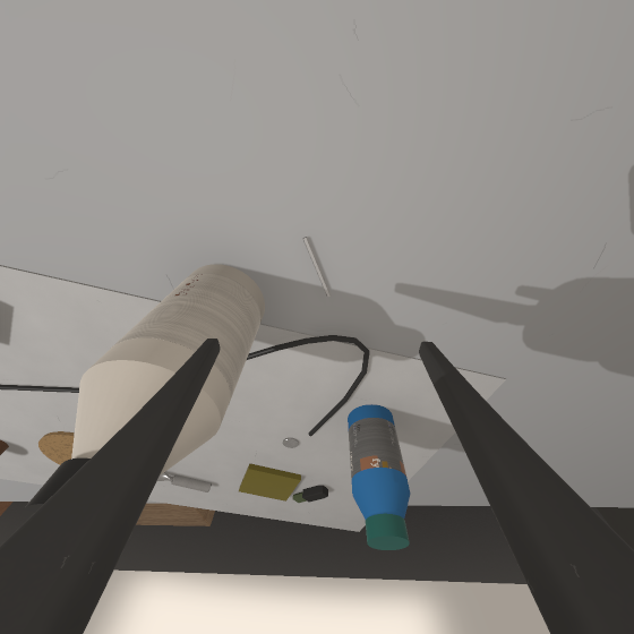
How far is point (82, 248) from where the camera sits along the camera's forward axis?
0.18m

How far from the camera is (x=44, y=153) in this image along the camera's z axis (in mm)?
149

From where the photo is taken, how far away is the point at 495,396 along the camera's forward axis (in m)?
0.25

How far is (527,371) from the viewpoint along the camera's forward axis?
227 mm

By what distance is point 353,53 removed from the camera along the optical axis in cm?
12.1

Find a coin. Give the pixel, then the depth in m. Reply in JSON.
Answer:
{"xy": [290, 443], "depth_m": 0.300}

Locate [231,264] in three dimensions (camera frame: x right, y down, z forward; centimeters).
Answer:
(-6.1, -3.7, 18.3)

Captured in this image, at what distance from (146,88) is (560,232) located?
250 mm

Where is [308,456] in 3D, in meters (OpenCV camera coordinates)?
(-0.010, 0.173, 0.319)

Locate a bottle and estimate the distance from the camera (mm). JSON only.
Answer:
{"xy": [157, 357], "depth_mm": 104}

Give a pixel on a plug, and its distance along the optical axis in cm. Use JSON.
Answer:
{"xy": [311, 494], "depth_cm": 35.4}

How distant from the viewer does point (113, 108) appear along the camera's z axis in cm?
13.6

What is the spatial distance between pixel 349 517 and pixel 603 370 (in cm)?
39.3

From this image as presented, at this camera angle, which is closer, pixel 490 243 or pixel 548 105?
pixel 548 105

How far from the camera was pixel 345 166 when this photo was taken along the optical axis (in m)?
0.15

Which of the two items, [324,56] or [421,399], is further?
[421,399]

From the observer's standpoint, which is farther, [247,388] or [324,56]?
[247,388]

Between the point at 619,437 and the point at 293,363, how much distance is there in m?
0.36

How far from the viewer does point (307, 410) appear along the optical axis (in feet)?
0.88

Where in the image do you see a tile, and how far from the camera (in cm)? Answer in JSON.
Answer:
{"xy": [268, 482], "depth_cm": 34.7}

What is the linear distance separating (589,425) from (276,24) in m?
0.41
